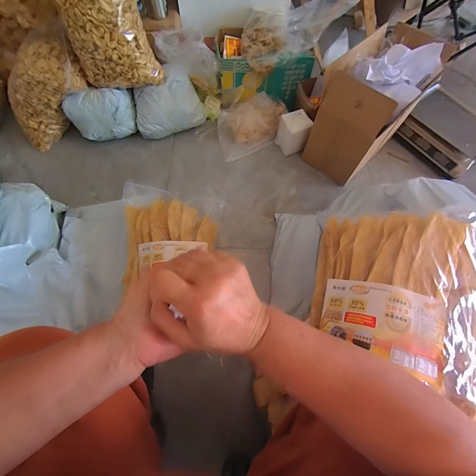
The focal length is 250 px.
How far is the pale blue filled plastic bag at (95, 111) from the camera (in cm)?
92.7
